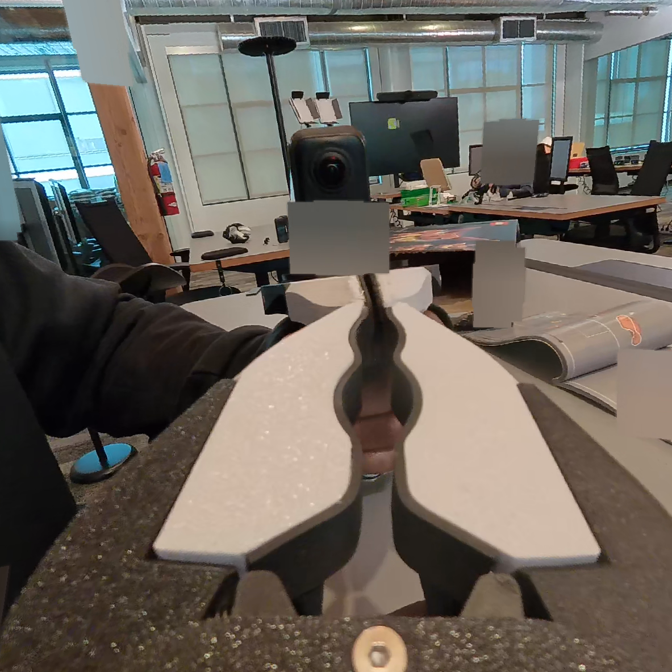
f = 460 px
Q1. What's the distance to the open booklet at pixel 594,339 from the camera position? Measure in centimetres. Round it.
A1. 36 centimetres

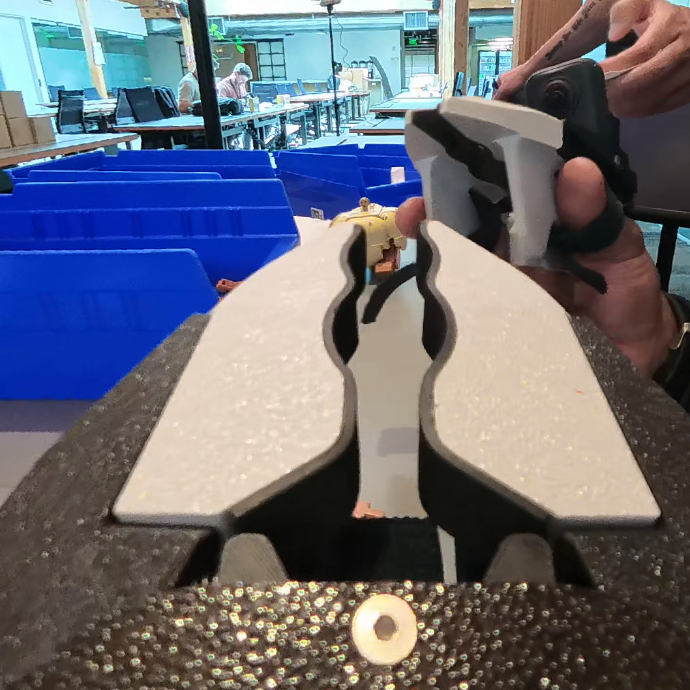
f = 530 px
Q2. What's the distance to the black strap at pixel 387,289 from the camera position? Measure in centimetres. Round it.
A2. 35 centimetres

